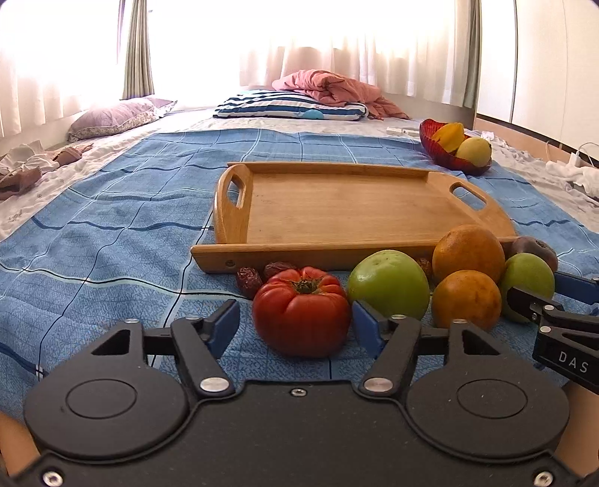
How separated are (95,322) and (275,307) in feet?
0.479

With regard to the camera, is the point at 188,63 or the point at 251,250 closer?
the point at 251,250

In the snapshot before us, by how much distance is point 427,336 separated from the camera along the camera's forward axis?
0.295 ft

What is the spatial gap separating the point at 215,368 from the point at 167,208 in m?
0.305

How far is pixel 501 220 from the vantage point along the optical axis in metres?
0.289

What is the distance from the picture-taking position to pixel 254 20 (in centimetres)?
131.9

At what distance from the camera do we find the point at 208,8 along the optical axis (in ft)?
4.048

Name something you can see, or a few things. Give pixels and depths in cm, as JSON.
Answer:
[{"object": "wooden tray", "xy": [337, 210], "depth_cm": 32.9}, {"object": "tomato", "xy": [301, 311], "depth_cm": 14.8}]

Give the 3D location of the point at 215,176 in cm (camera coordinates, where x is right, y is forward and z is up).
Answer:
(-13.5, 43.1, 9.6)

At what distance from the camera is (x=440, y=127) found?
2.159 ft

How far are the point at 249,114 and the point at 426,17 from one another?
1438mm

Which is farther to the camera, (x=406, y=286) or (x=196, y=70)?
(x=196, y=70)

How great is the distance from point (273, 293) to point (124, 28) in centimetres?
190.0

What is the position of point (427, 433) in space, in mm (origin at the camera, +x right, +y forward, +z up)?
(26, 41, -39)

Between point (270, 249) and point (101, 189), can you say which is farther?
point (101, 189)

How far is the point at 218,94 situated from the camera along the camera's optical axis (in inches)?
61.05

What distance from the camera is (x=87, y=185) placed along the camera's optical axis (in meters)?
0.385

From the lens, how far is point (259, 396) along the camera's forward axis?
0.185ft
